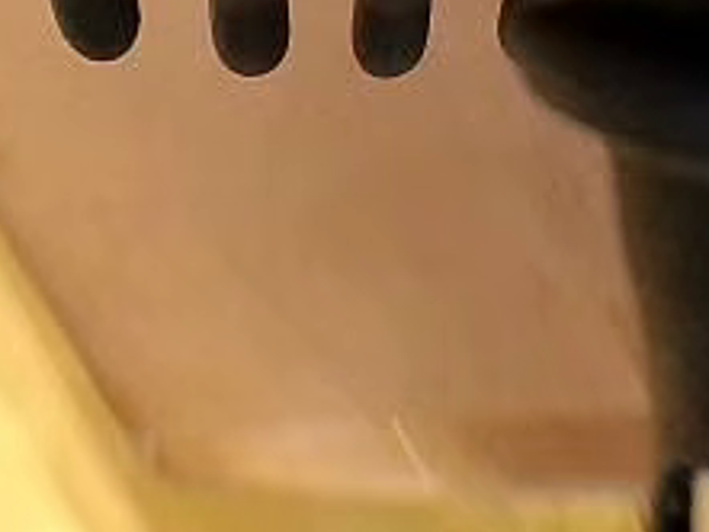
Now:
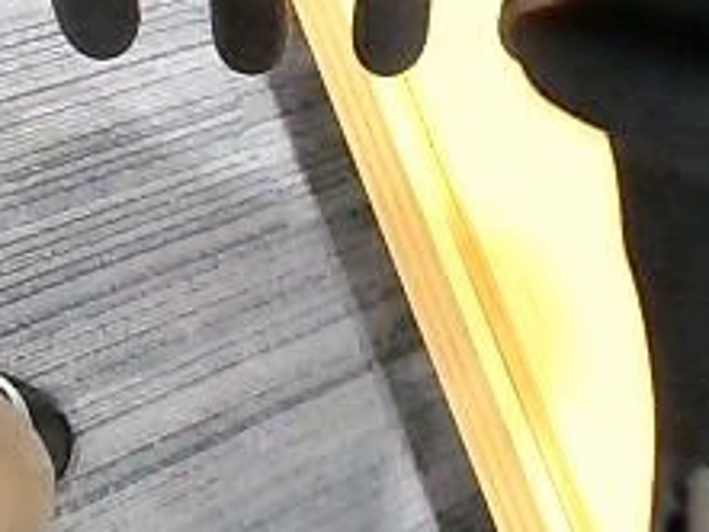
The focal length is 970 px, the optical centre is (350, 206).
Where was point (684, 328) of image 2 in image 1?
on the gripper
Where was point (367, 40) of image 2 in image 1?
on the gripper
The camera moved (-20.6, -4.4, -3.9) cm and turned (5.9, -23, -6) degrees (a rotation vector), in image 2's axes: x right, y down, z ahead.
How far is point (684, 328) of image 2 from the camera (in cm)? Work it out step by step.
In image 1: it moves with the camera, so can't triangulate
Depth ~ 6.3 cm
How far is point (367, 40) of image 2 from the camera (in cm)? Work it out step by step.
In image 1: it moves with the camera, so can't triangulate
Depth ~ 18.8 cm
